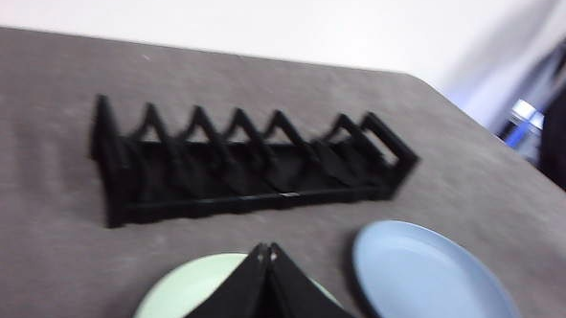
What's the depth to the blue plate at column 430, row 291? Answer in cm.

50.3 cm.

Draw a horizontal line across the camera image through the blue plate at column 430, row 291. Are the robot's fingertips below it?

No.

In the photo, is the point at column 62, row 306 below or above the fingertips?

Below.

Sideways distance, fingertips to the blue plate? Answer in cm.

18.8 cm to the right.

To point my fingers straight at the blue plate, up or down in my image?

Down.

